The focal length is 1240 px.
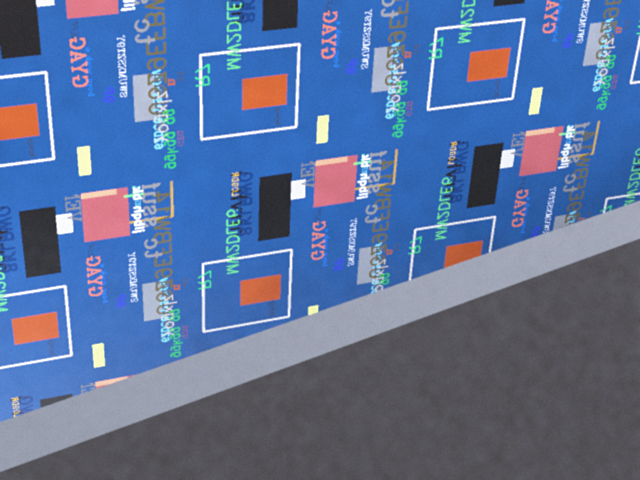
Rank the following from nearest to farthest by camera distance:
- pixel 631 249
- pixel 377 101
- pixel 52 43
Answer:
1. pixel 631 249
2. pixel 52 43
3. pixel 377 101

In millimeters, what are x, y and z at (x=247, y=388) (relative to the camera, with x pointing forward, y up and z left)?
(398, -48, 23)

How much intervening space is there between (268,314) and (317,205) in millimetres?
71

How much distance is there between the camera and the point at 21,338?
63.1cm

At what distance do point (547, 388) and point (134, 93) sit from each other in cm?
23.2

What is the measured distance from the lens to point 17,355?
637mm

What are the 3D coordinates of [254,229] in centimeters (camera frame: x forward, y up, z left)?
(64.2, 0.5, 3.4)

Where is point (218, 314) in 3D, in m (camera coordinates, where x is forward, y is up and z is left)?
(0.665, -0.040, 0.054)

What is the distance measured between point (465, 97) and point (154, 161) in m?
0.163

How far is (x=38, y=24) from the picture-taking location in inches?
21.32

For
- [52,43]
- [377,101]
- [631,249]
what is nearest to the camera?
[631,249]

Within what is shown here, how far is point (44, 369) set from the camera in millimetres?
647

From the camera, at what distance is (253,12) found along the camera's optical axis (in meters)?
0.573

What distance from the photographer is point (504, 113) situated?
2.145ft

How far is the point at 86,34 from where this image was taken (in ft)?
1.809

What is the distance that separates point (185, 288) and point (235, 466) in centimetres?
24.2

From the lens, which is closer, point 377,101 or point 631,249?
point 631,249

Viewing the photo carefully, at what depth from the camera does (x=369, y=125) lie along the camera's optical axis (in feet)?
2.065

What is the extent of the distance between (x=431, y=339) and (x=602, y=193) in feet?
1.000

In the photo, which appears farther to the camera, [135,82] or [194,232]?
[194,232]

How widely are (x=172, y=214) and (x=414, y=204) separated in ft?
0.437

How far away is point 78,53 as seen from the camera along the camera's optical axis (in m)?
0.555

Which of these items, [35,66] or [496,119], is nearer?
[35,66]
